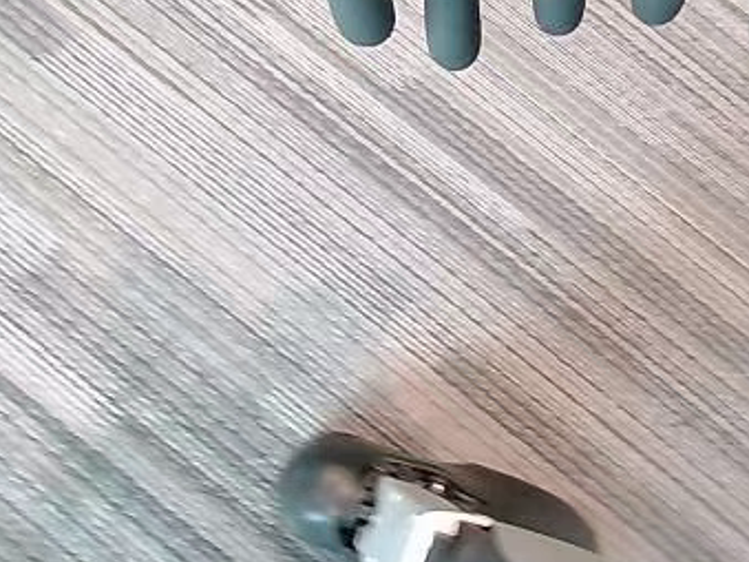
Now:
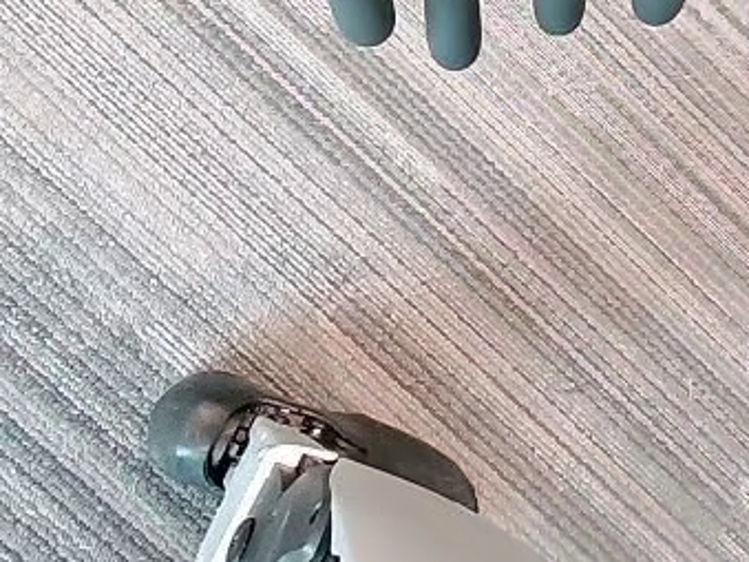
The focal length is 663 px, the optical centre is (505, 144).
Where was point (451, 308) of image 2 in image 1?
[550, 350]
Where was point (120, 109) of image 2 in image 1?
[223, 188]
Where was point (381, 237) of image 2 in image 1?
[474, 286]
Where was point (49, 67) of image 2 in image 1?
[156, 155]
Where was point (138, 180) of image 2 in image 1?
[245, 253]
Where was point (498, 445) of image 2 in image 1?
[610, 485]
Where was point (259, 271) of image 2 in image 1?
[364, 329]
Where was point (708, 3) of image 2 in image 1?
out of view
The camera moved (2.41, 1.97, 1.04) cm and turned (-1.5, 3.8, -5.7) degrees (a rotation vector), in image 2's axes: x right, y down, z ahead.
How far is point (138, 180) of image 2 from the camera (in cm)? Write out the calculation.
Match in image 1: (245, 253)
Lens distortion: small
Corrected for the turn = (245, 253) rotated by (1.5, -3.8, 5.7) degrees = (185, 209)
Shift in x = 185 - 138 = 47 px
Pixels from centre = 185 - 505 = -320 px
Depth = (focal length × move right - pixels from centre × move ahead) / shift = (663 × 2.41 - (-320) × 1.04) / 47 = (1597.83 - (-332.8)) / 47 = 1930.63 / 47 = 41.1 cm
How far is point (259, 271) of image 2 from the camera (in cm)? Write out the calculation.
Match in image 1: (364, 329)
Lens distortion: small
Corrected for the turn = (364, 329) rotated by (1.5, -3.8, 5.7) degrees = (301, 296)
Shift in x = 301 - 259 = 42 px
Pixels from centre = 301 - 505 = -204 px
Depth = (focal length × move right - pixels from centre × move ahead) / shift = (663 × 2.41 - (-204) × 1.04) / 42 = (1597.83 - (-212.16)) / 42 = 1809.99 / 42 = 43.1 cm
